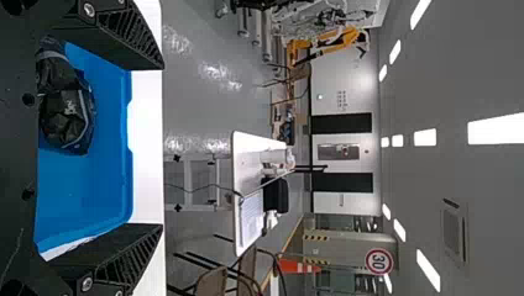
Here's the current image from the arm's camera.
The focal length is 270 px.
I need the 3D location of the round red-rimmed sign in the camera's coordinate frame (x right, y down, z forward). What is it in meters?
(1.985, 1.907, 4.533)
Write the position of the orange cone relative to the camera as x, y, z, in meters, using the axes x right, y down, z forward.
(0.483, 2.122, 4.697)
